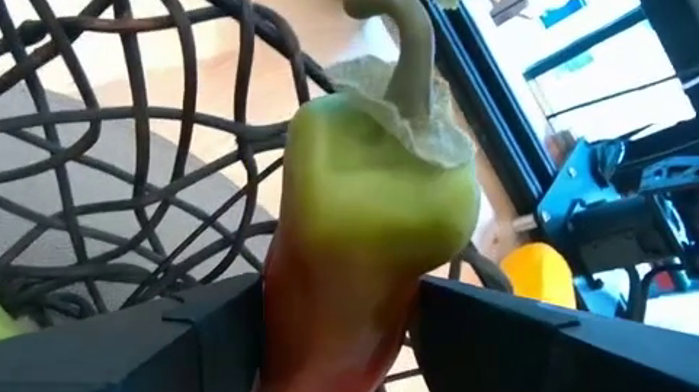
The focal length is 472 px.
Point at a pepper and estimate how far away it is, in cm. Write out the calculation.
Position in the image: (369, 225)
Opposite edges: (279, 217), (460, 249)
Apparent span = sqrt((460 - 279)**2 + (249 - 217)**2) = 184 px
Real span ~ 3.2 cm
Distance = focal length * real span / apparent span = 472 * 3.2 / 184 = 8.2 cm
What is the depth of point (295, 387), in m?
0.098
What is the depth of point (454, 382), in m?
0.081
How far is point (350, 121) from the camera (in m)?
0.076
